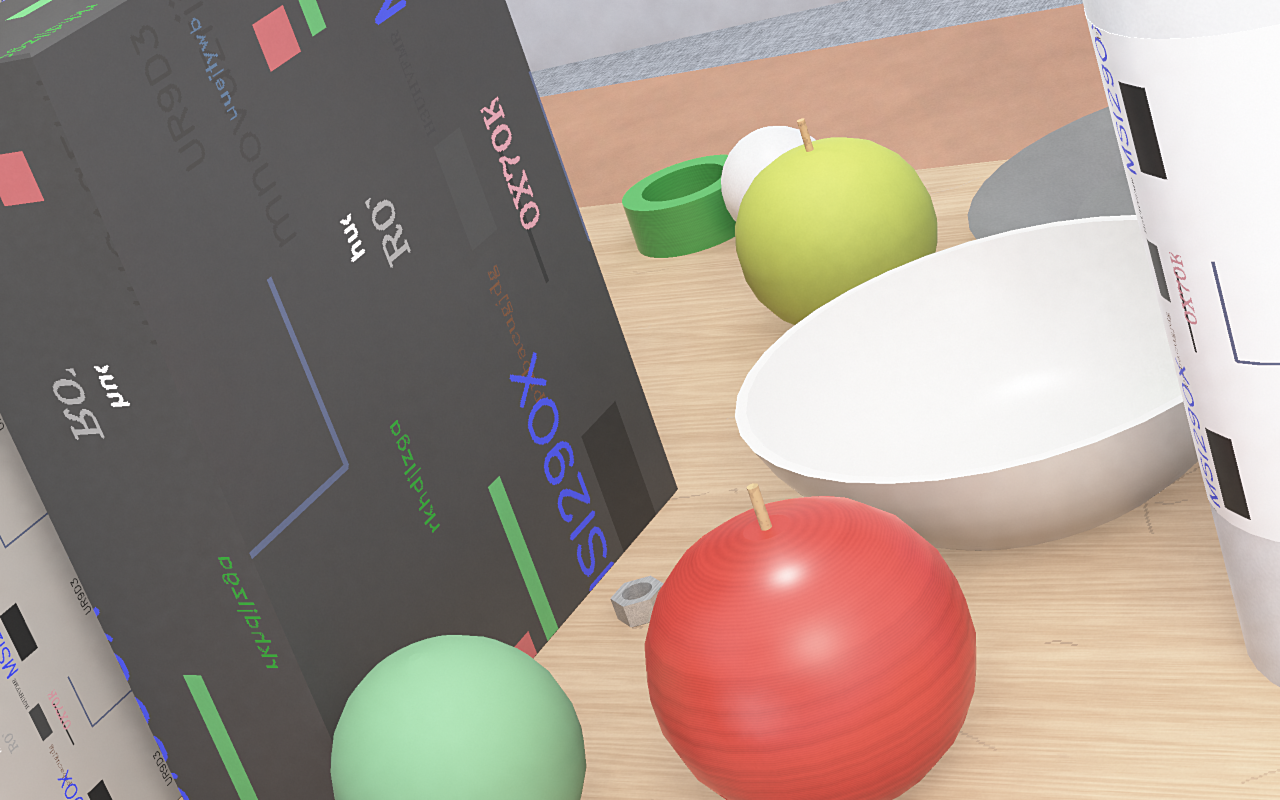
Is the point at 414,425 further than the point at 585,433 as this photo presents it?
No

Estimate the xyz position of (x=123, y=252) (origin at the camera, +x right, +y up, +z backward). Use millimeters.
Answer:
(-110, 31, -508)

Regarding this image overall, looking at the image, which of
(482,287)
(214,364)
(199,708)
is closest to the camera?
(214,364)

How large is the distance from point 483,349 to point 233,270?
0.093 m

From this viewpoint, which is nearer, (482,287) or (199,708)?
(199,708)

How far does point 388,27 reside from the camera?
23.12 inches

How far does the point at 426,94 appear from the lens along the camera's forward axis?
0.599 m

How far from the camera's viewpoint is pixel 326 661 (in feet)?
1.824

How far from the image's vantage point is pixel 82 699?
59.1 cm

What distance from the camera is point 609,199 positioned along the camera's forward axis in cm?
94.5

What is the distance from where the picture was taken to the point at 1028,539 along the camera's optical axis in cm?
57.5

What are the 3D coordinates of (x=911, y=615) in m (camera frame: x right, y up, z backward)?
(0.056, -0.044, -0.488)

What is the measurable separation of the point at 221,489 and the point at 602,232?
398 millimetres

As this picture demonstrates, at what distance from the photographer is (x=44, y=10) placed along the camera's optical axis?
529 mm

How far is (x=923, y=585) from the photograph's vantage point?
49.4 centimetres

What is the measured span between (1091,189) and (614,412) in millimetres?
209

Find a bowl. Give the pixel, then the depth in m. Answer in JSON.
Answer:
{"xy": [983, 390], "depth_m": 0.661}

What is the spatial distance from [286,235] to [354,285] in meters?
0.026
